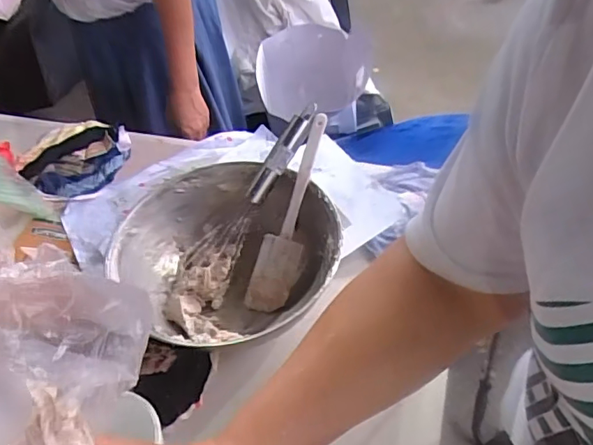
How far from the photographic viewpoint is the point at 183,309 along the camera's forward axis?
1.860 feet

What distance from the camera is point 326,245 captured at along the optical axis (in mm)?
571

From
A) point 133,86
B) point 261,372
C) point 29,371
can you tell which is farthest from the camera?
point 133,86

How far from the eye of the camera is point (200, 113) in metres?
0.91

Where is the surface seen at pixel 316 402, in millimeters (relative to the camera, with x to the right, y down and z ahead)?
(12, 109, 324)

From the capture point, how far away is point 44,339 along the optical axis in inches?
10.38

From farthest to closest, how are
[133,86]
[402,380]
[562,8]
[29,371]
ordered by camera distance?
[133,86] > [402,380] > [29,371] > [562,8]

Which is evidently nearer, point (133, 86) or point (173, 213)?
point (173, 213)

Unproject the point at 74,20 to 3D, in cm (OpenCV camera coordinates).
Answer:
(-37.6, -34.3, 90.9)

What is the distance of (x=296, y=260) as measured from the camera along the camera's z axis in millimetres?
593

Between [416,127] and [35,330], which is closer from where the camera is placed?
[35,330]

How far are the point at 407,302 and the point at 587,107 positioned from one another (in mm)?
174

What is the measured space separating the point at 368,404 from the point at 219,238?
0.30 m

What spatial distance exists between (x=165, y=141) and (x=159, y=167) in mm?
61

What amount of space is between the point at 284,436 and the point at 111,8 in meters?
0.80

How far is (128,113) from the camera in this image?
1.09 m

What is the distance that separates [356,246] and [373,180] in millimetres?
108

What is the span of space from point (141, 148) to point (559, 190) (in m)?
0.67

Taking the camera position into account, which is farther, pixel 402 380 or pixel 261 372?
pixel 261 372

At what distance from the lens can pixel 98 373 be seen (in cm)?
29.4

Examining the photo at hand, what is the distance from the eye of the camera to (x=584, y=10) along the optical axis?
0.21 metres

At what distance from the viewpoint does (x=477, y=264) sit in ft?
1.05

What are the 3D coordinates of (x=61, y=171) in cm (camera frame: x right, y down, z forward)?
(-32.9, -7.2, 75.1)
